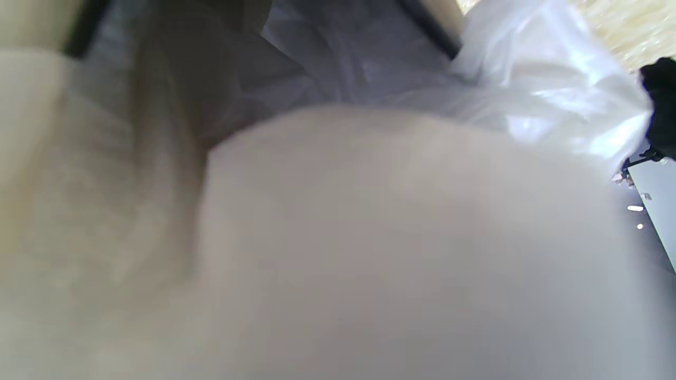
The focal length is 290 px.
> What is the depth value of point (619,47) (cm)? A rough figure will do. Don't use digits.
forty-two centimetres
